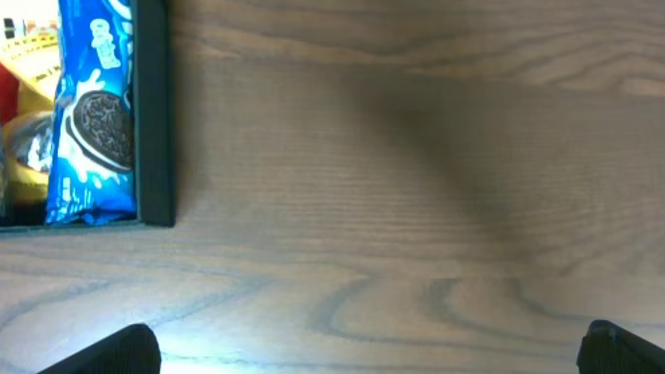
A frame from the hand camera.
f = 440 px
Prompt: Between the point at [488, 304] and the point at [74, 154], which is further from where the shot was taken?
Response: point at [488, 304]

Prompt: Of the point at [129, 55] and the point at [241, 93], which has the smaller depth?
Response: point at [129, 55]

Prompt: Is the point at [597, 166] less than 90 centimeters out from the lens? (Y/N)
Response: Y

